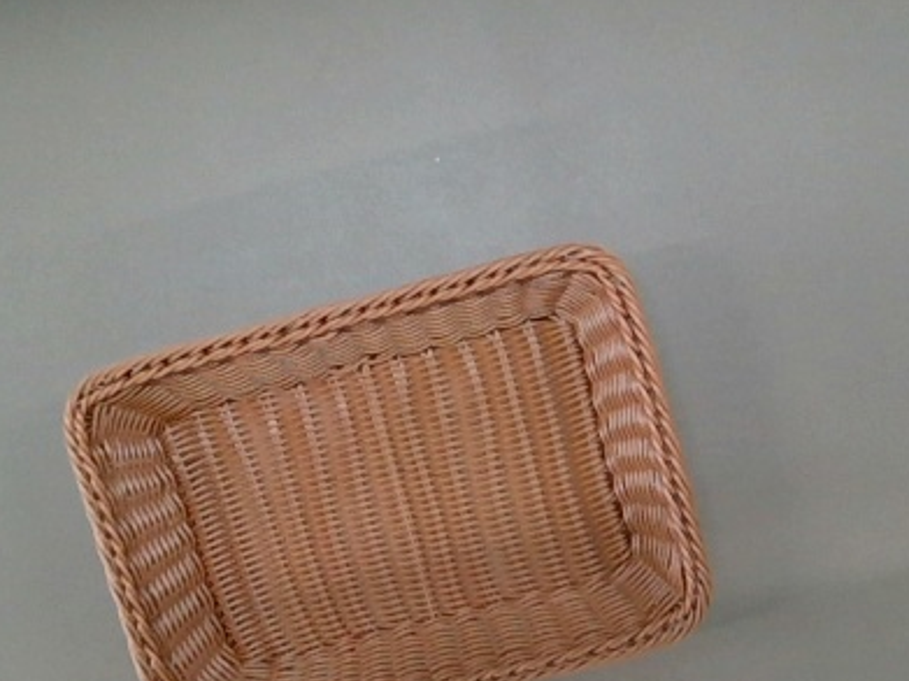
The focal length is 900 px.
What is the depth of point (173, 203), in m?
0.566
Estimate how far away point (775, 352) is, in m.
0.576
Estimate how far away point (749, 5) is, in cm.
55.4
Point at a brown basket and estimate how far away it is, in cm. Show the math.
Position in the image: (412, 498)
Endpoints: (110, 577), (672, 430)
Apparent span = √((672 - 110)² + (577 - 430)²) = 581 px
Actual span ≈ 34.0 cm
Distance = focal length × actual span / apparent span = 900 × 34.0 / 581 = 52.7 cm
